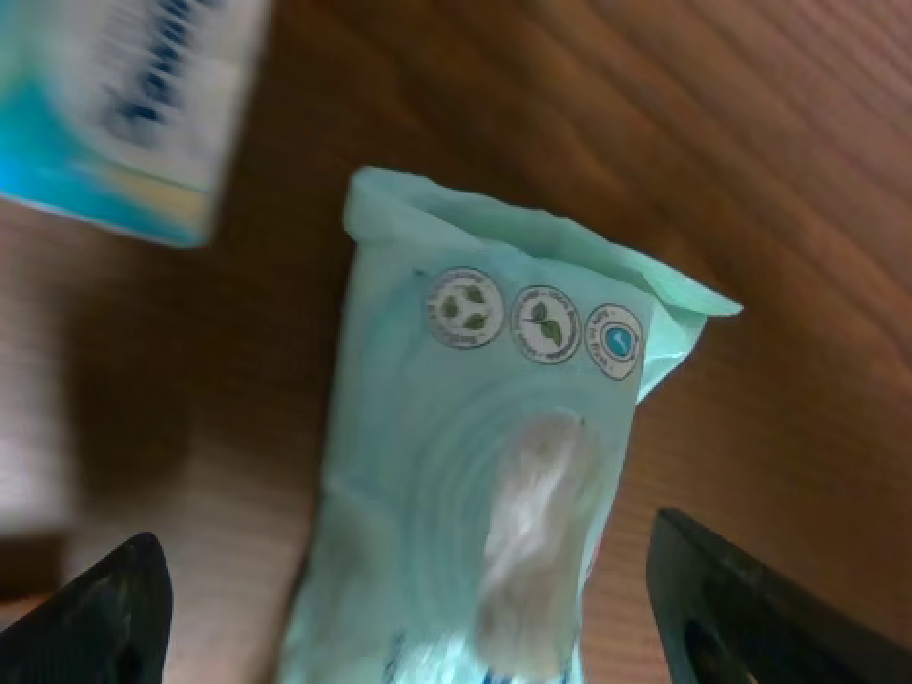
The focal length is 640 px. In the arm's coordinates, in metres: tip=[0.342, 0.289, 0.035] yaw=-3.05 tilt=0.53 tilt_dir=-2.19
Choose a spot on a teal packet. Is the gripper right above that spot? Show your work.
Teal packet: pixel (520, 323)
Going straight down, the gripper lands at: (360, 550)
Offset right in the picture ≈ 0.028 m
Offset up in the picture ≈ 0.039 m
Picture right, in the arm's axes = (cos(yaw), sin(yaw)) = (cos(-3.05), sin(-3.05)) = (-0.996, -0.091)
Picture up, in the arm's axes = (-sin(yaw), cos(yaw)) = (0.091, -0.996)
Move = offset right · picture right + offset up · picture up = 0.028 · (-0.996, -0.091) + 0.039 · (0.091, -0.996) = (-0.024, -0.041) m
New position = tip + move = (0.342, 0.289) + (-0.024, -0.041) = (0.318, 0.248) m
Distance to move = √((-0.024)² + (-0.041)²) = 0.048 m
Lined up (within 0.02 m)? 0.048 ≥ 0.02, so no
